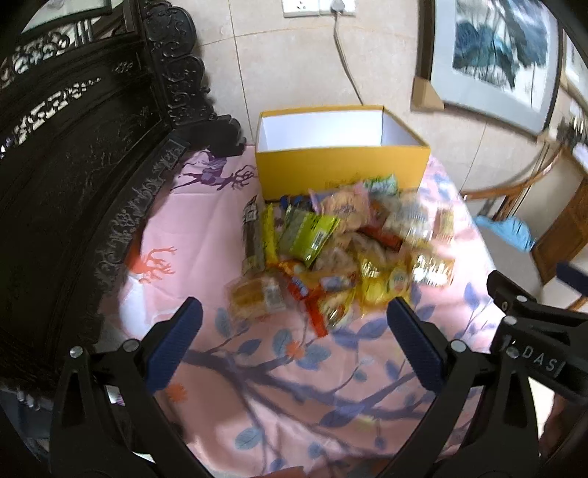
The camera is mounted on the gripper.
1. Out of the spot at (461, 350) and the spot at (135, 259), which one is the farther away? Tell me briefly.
The spot at (135, 259) is the more distant one.
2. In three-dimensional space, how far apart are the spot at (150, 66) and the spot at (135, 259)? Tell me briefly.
Approximately 0.468 m.
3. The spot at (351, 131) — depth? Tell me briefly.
Around 0.545 m.
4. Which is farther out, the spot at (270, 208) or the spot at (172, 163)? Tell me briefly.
The spot at (172, 163) lies farther out.
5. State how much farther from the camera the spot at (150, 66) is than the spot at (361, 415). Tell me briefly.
About 0.152 m.
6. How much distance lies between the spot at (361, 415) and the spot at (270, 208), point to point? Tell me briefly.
Around 0.362 m, point to point.
